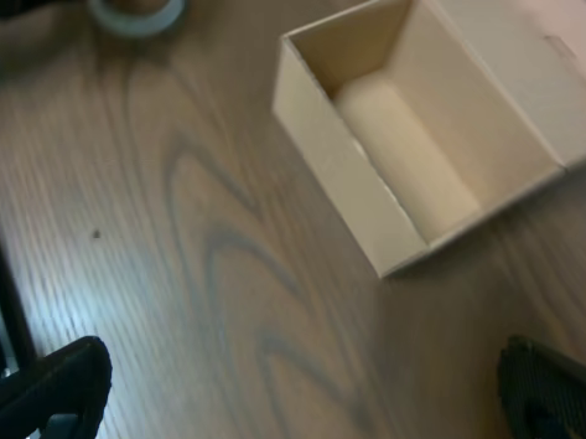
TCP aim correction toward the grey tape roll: left: 7 in, up: 3 in
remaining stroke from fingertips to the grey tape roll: 14 in
